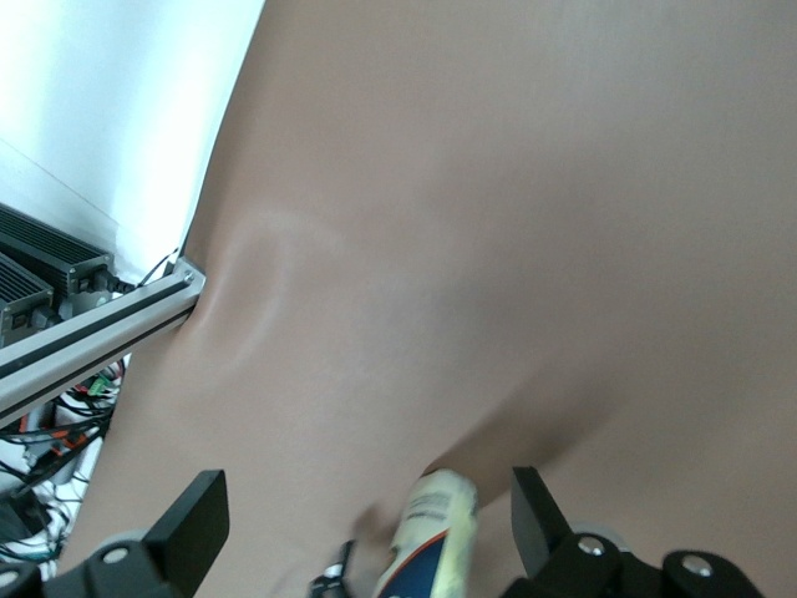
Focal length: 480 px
Prompt: Estimate the gripper-frame move that brings the fingertips to the can at column 436, row 535. I need it in mm. Digits only. Count right and up and forward as positive.
Response: (+45, -182, +250)

